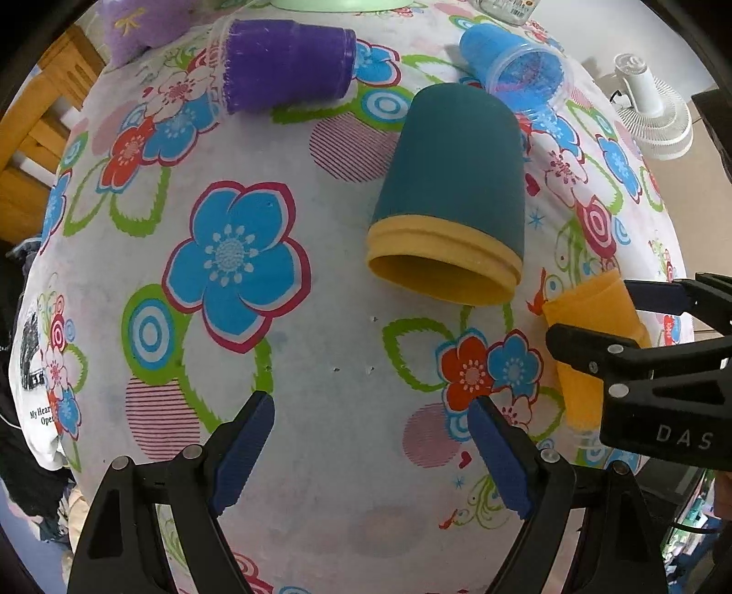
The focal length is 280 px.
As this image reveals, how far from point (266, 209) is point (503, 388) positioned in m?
0.165

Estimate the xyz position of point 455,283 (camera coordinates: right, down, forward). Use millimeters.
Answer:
(44, -18, 137)

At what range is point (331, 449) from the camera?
0.434 ft

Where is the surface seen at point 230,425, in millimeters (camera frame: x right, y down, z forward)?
(-48, 37, 84)

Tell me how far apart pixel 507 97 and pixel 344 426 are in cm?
27.1

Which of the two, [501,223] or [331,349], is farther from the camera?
[331,349]

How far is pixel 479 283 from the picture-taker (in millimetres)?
129

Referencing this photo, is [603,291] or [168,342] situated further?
[168,342]

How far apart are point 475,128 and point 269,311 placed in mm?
130

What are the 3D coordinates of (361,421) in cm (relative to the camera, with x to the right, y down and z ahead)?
(-0.3, 5.2, 13.5)

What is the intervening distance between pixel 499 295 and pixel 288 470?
0.447 feet

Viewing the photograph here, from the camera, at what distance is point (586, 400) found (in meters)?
0.115

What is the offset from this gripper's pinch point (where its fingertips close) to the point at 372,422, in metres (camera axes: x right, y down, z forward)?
(0.002, 0.018, 0.005)

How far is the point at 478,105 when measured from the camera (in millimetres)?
98

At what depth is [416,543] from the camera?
132 mm

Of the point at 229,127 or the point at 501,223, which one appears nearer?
the point at 501,223

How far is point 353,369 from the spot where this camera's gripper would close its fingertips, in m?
0.013

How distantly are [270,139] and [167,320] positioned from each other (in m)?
0.124

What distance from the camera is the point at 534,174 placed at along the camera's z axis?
0.157m

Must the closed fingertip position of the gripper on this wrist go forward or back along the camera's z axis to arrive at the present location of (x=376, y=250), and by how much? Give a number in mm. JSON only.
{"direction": "back", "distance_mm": 30}

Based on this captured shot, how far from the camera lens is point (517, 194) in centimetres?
9.9

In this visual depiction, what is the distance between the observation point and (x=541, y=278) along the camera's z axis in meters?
0.151

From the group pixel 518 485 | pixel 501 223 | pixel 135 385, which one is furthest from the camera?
pixel 135 385

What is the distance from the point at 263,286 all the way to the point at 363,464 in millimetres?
105

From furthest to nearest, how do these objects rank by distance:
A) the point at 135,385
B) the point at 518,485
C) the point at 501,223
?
the point at 135,385, the point at 501,223, the point at 518,485

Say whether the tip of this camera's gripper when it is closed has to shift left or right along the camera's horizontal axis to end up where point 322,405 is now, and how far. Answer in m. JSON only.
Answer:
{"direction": "left", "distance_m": 0.022}

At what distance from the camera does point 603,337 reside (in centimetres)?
8.7
